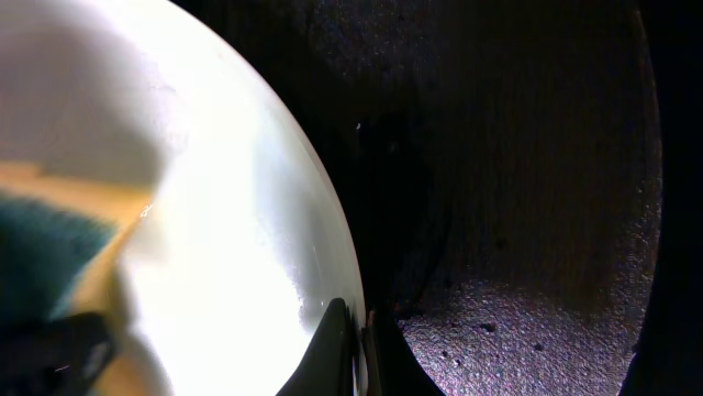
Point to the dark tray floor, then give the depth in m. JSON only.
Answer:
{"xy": [527, 221], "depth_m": 0.097}

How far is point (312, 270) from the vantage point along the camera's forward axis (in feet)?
0.34

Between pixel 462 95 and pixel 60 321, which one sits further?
pixel 60 321

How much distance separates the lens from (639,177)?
92 mm

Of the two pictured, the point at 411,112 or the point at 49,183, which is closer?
the point at 411,112

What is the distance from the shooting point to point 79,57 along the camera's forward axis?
108mm

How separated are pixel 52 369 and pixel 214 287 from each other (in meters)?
0.06

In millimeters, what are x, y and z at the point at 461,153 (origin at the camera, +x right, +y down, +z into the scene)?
(31, -12, 97)

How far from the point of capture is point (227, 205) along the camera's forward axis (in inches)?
4.16

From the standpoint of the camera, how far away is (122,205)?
0.11 metres

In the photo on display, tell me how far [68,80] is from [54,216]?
4.4cm

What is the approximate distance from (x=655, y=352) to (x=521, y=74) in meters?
0.09

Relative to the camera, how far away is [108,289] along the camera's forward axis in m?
0.12

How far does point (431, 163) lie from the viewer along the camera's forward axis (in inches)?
3.87

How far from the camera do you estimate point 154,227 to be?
0.11 metres

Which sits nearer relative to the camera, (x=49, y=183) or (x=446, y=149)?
(x=446, y=149)

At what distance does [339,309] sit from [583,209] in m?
0.07

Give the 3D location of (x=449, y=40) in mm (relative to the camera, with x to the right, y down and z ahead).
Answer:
(27, -41, 93)
